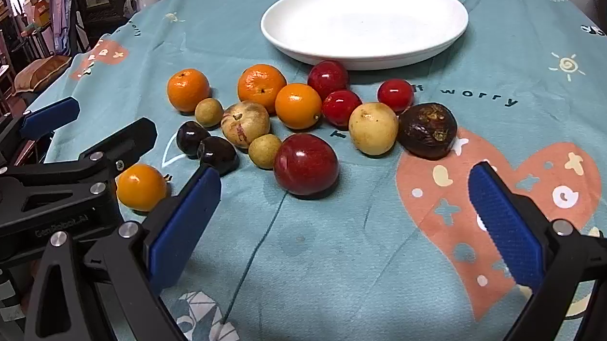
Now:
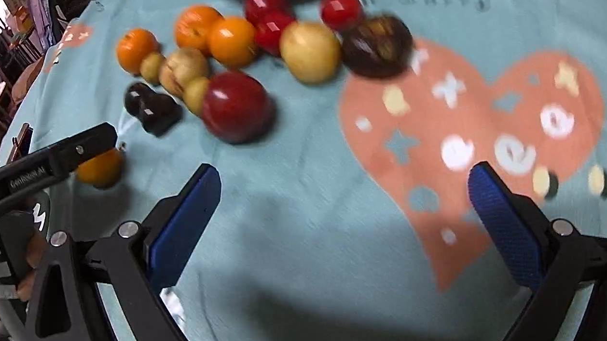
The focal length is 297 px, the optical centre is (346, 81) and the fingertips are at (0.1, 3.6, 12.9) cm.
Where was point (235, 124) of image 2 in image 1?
[310, 182]
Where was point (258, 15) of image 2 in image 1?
[323, 86]
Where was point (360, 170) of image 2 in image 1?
[415, 228]
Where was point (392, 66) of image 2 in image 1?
[441, 148]
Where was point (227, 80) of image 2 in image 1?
[305, 143]
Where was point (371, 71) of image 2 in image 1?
[423, 150]
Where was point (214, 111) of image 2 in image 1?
[293, 168]
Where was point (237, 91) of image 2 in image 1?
[315, 154]
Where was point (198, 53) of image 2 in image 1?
[263, 110]
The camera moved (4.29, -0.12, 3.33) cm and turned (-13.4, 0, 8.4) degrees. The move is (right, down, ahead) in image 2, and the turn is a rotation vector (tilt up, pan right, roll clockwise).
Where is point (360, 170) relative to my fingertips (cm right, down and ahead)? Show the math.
In image 1: (415, 228)
Lens distortion: too large to triangulate
Estimated depth ≈ 13.7 cm
Right of the camera = (x - centre x) × depth / focal length = (360 - 346) × 13.7 / 297 = 0.6 cm
Down from the camera = (y - centre y) × depth / focal length = (170 - 81) × 13.7 / 297 = 4.1 cm
From the fingertips = (right, down, depth) - fingertips = (0.6, 4.1, 13.7) - (0.1, 3.6, 12.9) = (0.5, 0.5, 0.8) cm
If I closed now, would that point be between the fingertips? maybe
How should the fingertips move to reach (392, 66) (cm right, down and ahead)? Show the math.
In image 1: (441, 148)
Lens distortion: too large to triangulate
Estimated depth ≈ 16.4 cm
Right of the camera = (x - centre x) × depth / focal length = (392 - 346) × 16.4 / 297 = 2.5 cm
Down from the camera = (y - centre y) × depth / focal length = (66 - 81) × 16.4 / 297 = -0.8 cm
From the fingertips = (right, down, depth) - fingertips = (2.5, -0.8, 16.4) - (0.1, 3.6, 12.9) = (2.4, -4.4, 3.5) cm
If I closed now, would that point be between the fingertips? no
